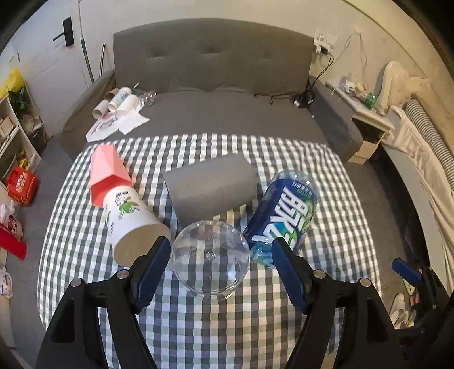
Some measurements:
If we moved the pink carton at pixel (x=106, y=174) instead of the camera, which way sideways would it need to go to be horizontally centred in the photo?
right
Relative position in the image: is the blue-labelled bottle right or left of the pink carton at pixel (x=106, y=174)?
right
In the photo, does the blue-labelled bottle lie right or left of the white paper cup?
right
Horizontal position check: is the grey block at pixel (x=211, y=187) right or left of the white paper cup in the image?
right
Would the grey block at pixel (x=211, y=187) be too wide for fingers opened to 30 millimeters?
yes
